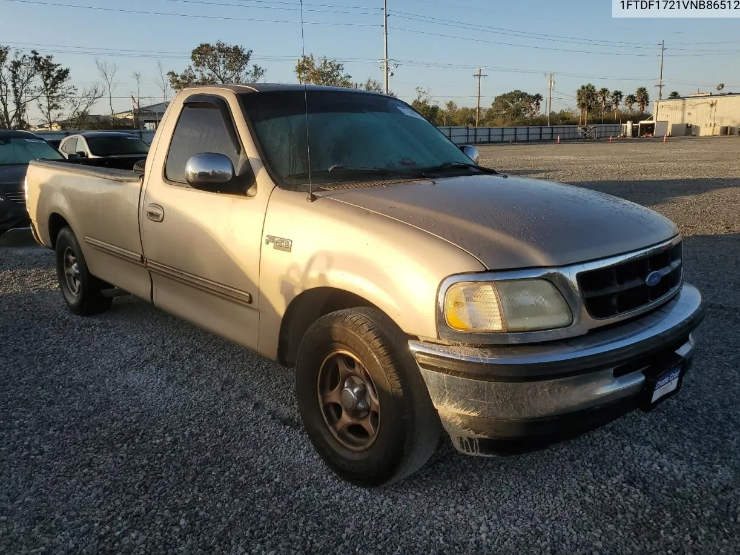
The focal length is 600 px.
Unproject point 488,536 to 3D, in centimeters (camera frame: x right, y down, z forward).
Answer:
(48, 105, 242)

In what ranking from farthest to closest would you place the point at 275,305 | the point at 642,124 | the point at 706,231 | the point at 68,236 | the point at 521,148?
1. the point at 642,124
2. the point at 521,148
3. the point at 706,231
4. the point at 68,236
5. the point at 275,305

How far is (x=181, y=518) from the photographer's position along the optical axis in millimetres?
2528

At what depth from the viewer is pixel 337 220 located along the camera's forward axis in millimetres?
2710

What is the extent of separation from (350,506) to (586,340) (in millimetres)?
1236

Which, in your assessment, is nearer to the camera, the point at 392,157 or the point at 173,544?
the point at 173,544

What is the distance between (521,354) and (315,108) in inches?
83.0

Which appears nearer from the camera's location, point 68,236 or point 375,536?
point 375,536

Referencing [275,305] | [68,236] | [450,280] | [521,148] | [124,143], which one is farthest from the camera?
[521,148]

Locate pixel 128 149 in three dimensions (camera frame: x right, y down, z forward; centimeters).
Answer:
(-486, -258, 1203)

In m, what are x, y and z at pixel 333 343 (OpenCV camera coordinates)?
(-0.16, 0.30, 2.67)

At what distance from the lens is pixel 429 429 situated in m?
2.48

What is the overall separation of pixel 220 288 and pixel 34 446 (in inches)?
49.4

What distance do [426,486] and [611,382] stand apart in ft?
3.18

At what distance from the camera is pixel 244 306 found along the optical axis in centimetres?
325

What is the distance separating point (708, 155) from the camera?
27.4 metres

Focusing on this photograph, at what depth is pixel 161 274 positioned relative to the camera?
3912 mm

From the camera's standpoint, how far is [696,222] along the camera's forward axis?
30.9 ft

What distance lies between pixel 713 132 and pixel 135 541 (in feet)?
267

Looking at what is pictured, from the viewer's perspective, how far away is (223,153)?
3506mm

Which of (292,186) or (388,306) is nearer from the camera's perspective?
(388,306)

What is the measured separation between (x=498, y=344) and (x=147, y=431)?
6.79ft

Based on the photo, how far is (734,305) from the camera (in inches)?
205
